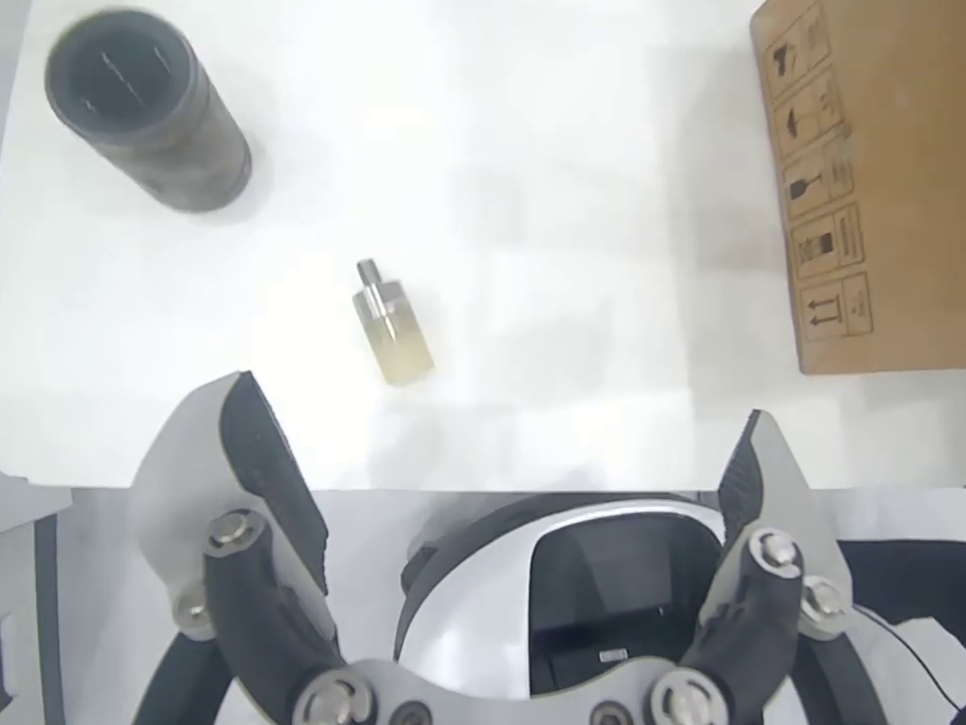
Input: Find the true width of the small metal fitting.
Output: approximately 24 mm
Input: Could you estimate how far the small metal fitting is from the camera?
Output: approximately 229 mm
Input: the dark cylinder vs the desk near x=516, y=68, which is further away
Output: the desk
